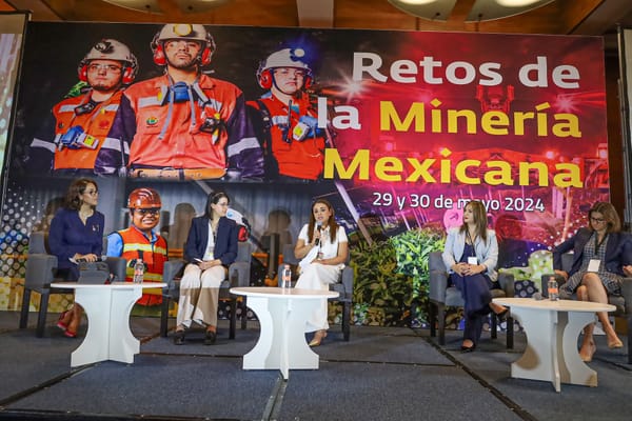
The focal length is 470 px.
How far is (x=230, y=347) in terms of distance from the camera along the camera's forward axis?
11.6 ft

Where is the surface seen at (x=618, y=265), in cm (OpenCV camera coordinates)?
(247, 45, 387)

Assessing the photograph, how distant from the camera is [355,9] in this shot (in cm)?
596

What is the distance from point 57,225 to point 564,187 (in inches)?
197

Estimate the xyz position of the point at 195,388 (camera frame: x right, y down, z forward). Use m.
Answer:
(-0.61, 0.90, 2.38)

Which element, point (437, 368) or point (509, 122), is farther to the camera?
point (509, 122)

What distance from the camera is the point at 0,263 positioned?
512 centimetres

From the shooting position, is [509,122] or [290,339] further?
[509,122]

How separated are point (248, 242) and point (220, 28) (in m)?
2.57

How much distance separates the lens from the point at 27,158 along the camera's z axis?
5.27 meters

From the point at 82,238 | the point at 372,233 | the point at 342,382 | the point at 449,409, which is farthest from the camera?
the point at 372,233

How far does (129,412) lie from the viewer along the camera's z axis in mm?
1991

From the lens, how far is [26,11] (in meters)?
5.31

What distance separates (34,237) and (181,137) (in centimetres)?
179

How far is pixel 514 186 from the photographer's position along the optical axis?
514cm

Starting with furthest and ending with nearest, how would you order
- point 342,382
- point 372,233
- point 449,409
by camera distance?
1. point 372,233
2. point 342,382
3. point 449,409

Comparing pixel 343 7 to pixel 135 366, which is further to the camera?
pixel 343 7

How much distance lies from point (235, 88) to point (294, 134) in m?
0.87

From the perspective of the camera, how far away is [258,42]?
5.46 m

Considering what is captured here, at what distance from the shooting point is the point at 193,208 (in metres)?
5.20

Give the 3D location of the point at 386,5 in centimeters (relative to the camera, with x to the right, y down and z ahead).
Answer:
(88, -258, 598)

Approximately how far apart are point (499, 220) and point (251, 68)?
324 centimetres

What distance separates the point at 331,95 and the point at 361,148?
0.71 m
